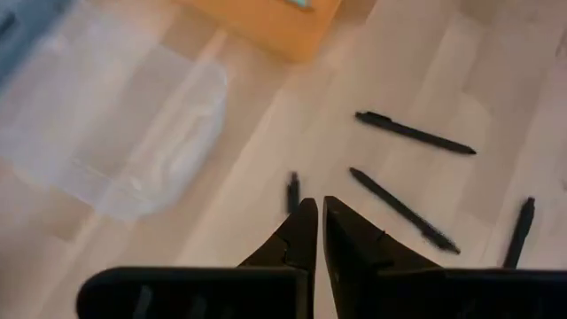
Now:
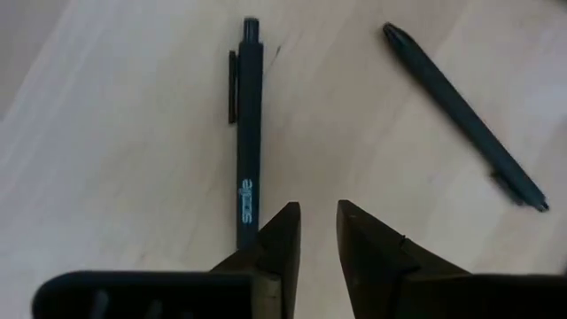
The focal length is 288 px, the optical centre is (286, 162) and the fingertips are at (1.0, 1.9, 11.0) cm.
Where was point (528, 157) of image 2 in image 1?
[443, 223]
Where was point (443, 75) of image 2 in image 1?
[378, 185]
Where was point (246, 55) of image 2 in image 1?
[293, 185]
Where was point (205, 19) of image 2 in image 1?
[277, 173]
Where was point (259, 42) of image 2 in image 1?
[297, 179]
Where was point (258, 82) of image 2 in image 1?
[298, 196]
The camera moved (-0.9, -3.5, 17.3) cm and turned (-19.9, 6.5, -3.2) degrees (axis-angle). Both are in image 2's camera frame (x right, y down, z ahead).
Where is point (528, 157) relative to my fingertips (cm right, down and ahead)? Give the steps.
In image 1: (443, 223)
Lens distortion: small
Without the rotation = (443, 223) rotated by (19.9, -6.5, 3.2) degrees = (400, 128)
Shift in x = 400 - 528 = -128 px
Pixels from centre = 400 - 286 = 114 px
Depth = (focal length × move right - pixels from centre × move ahead) / shift = (288 × (-0.9) - 114 × 17.3) / (-128) = (-259.2 - 1972.2) / (-128) = -2231.4 / (-128) = 17.4 cm
Right of the camera ≈ 14.9 cm
Down from the camera ≈ -0.3 cm
From the fingertips = (right, down, depth) - fingertips = (14.9, -0.3, 17.4) - (1.0, 1.9, 11.0) = (13.9, -2.2, 6.4) cm
Between the fingers? no
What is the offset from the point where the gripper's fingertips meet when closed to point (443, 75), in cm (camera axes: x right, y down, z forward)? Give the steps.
In image 1: (378, 185)
Lens distortion: small
Without the rotation = (378, 185) rotated by (19.9, -6.5, 3.2) degrees = (346, 88)
Shift in x = 346 - 443 = -97 px
Pixels from centre = 346 - 286 = 60 px
Depth = (focal length × move right - pixels from centre × move ahead) / shift = (288 × (-0.9) - 60 × 17.3) / (-97) = (-259.2 - 1038) / (-97) = -1297.2 / (-97) = 13.4 cm
Right of the camera = (x - centre x) × depth / focal length = (443 - 286) × 13.4 / 288 = 7.3 cm
Down from the camera = (y - centre y) × depth / focal length = (75 - 162) × 13.4 / 288 = -4.0 cm
From the fingertips = (right, down, depth) - fingertips = (7.3, -4.0, 13.4) - (1.0, 1.9, 11.0) = (6.3, -5.9, 2.4) cm
Between the fingers? no
